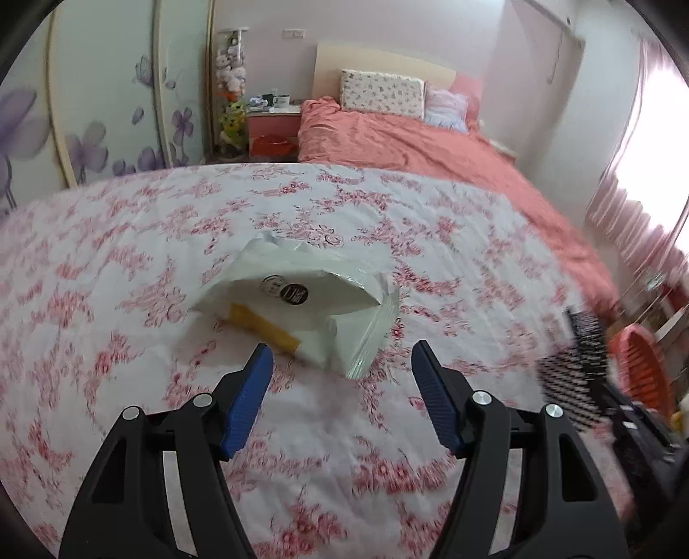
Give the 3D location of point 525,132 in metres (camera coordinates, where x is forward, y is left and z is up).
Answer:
(2.117, -2.058, 1.673)

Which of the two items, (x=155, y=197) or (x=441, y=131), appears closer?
(x=155, y=197)

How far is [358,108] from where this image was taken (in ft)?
5.56

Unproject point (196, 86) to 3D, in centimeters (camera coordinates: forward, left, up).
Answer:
(139.4, 112.2, 149.1)

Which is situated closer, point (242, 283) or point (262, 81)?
point (242, 283)

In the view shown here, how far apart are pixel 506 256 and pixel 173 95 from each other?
1922 mm

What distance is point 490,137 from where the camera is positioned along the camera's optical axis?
220.9 cm

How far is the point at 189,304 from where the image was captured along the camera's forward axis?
17.9cm

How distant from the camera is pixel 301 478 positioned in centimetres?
11.5

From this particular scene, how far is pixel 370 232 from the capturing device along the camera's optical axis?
0.27 metres

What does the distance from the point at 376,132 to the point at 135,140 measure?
1.39 meters

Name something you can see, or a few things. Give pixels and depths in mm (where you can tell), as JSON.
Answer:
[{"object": "crumpled white plastic bag", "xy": [297, 301], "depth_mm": 167}, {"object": "orange laundry basket", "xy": [641, 366]}, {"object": "pink nightstand", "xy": [273, 128], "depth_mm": 1716}, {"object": "black mesh mat", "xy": [572, 374]}]

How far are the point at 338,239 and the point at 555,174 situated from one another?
3.22 meters

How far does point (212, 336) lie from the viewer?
6.54 inches

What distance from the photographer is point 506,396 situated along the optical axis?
160 mm

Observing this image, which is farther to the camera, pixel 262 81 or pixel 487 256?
pixel 262 81

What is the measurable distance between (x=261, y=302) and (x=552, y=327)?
0.28 meters

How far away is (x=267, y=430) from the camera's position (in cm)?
13.1
